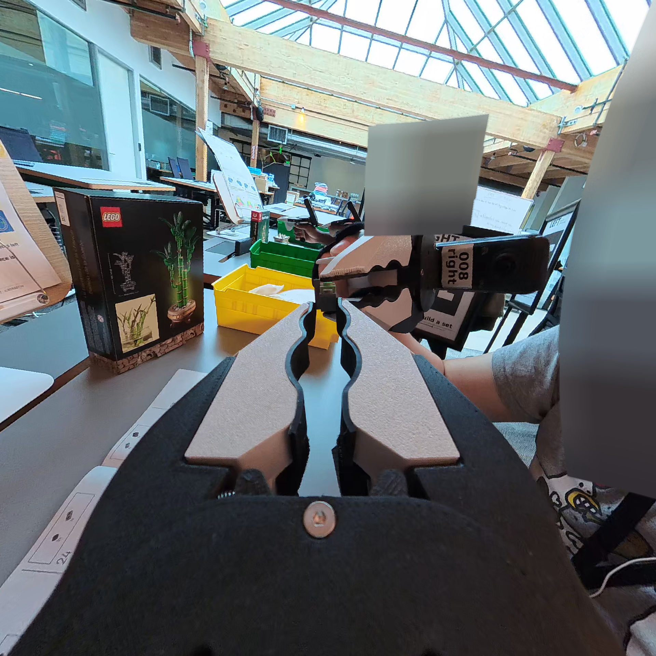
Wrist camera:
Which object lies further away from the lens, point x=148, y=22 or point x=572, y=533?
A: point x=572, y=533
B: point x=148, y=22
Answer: B
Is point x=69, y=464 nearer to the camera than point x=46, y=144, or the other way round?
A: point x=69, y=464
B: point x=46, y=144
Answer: A
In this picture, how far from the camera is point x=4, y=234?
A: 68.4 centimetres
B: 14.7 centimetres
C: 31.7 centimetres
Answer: C
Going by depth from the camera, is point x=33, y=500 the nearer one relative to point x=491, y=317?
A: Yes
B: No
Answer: A
